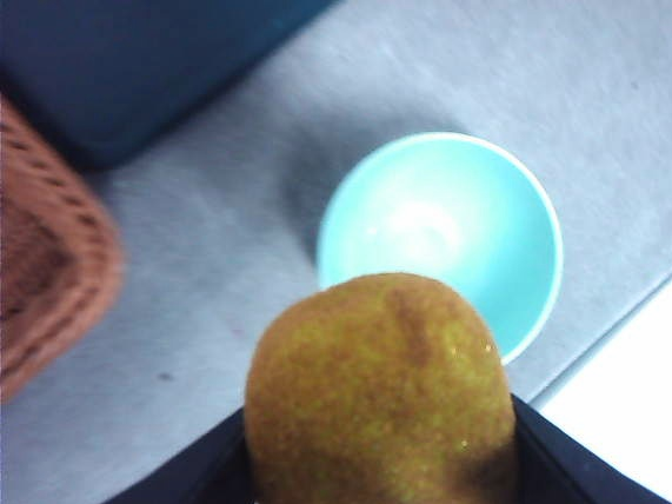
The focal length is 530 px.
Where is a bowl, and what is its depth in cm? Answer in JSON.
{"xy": [440, 205], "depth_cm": 31.3}
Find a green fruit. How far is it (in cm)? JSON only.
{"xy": [380, 417], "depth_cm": 8.7}
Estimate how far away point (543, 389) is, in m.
0.333
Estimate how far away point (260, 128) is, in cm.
29.6
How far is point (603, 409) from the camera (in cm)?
33.8
